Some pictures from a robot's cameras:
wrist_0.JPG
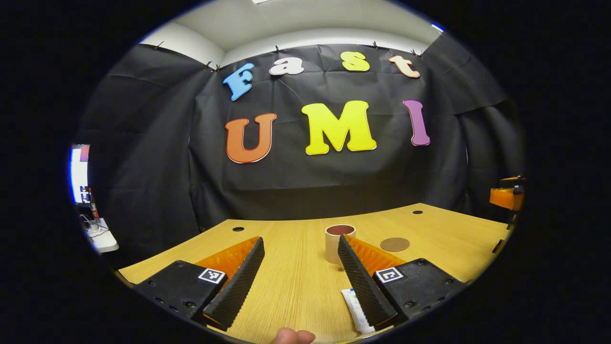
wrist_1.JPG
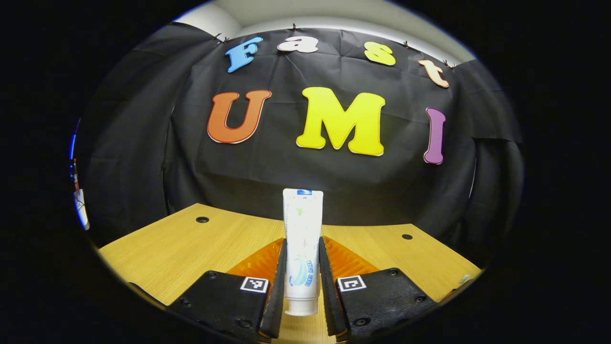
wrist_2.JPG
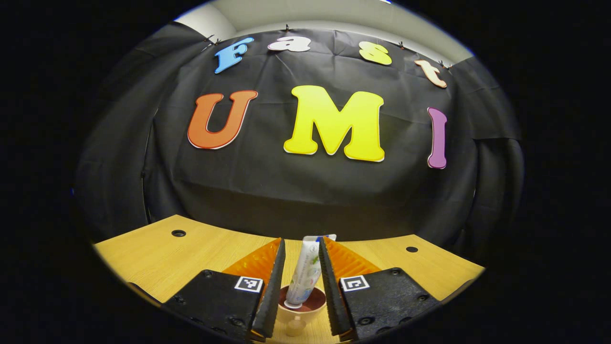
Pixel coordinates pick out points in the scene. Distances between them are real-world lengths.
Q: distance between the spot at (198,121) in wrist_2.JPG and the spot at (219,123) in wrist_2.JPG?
0.108 meters
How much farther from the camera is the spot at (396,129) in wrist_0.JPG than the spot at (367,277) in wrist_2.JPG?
0.577 meters
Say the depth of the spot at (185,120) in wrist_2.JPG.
0.445 meters
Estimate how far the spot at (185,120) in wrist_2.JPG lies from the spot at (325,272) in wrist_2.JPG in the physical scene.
0.696 meters
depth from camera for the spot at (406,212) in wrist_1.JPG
0.585 meters
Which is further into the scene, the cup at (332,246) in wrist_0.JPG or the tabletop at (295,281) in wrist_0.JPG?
the cup
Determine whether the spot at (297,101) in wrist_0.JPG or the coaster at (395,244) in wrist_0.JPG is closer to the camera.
the coaster at (395,244) in wrist_0.JPG
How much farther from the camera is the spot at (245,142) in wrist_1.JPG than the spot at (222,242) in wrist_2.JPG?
0.199 meters
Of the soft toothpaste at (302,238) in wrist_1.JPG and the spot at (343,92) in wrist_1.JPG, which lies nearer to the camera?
the soft toothpaste at (302,238) in wrist_1.JPG
